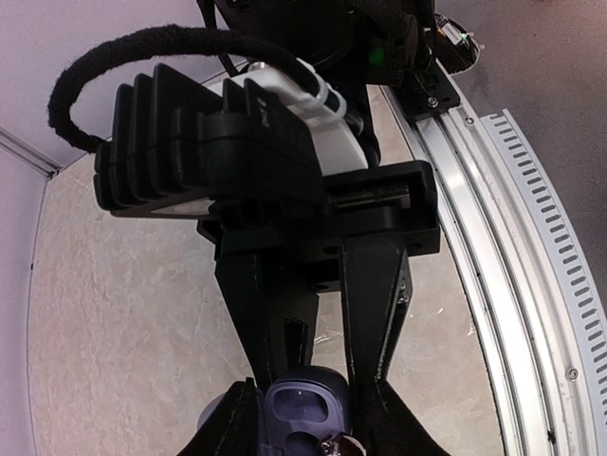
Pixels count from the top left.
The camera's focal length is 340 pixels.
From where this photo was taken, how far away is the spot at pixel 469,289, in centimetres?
The depth is 27.3 cm.
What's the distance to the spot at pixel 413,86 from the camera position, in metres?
About 0.337 m from the camera.
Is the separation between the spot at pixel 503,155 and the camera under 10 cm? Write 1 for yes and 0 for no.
0
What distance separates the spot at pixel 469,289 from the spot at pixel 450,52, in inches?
Approximately 12.0 in.
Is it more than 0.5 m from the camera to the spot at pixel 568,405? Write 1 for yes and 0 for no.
0
